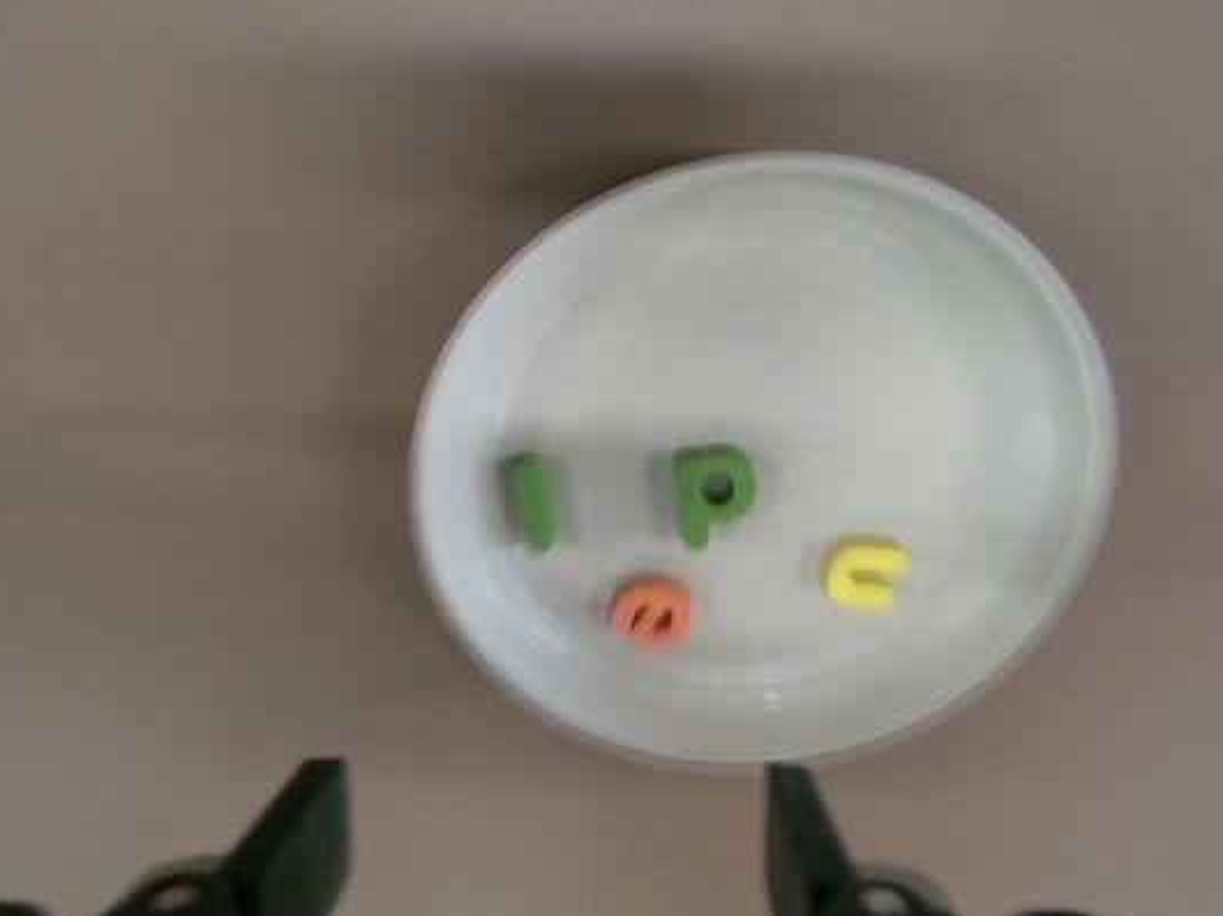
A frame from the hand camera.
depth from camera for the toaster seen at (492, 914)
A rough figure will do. I'd need a view that shows the toaster, and this one doesn't.
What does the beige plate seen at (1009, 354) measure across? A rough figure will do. About 203 millimeters.
